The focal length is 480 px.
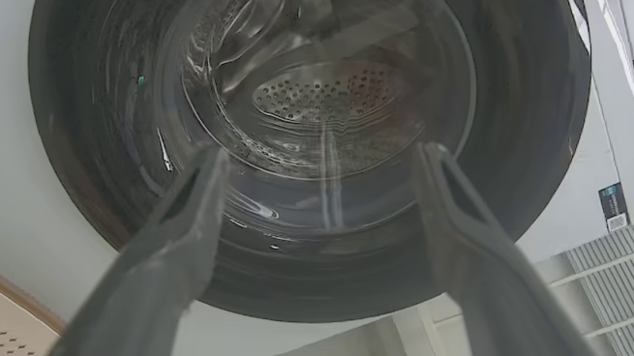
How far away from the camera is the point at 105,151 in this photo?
453 mm

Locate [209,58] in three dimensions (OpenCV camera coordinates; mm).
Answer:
(-111, -123, 484)

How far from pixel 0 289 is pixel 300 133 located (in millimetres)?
332

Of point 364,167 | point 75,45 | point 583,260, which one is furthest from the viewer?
point 583,260

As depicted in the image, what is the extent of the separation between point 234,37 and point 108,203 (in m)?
0.207

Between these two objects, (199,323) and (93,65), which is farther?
(199,323)

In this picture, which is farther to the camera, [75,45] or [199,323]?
[199,323]

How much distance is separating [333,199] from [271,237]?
85 mm

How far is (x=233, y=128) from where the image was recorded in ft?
1.742

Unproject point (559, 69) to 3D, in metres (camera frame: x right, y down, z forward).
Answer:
(0.207, -0.093, 0.393)

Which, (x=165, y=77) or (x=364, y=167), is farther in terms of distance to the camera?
(x=364, y=167)

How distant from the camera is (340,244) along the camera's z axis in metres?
0.531

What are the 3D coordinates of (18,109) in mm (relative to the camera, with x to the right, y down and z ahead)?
(-290, -66, 462)

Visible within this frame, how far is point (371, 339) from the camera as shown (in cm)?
186.7

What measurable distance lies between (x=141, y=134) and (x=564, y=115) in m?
0.394

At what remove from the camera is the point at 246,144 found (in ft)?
1.781

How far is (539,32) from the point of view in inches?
14.92

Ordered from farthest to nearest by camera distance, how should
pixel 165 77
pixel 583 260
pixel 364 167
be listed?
1. pixel 583 260
2. pixel 364 167
3. pixel 165 77

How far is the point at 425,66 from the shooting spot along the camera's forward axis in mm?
458

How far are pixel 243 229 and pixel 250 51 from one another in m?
0.191

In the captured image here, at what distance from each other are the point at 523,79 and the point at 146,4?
33.1 cm

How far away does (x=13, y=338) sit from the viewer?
50.7 centimetres

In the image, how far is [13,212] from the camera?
0.530 metres
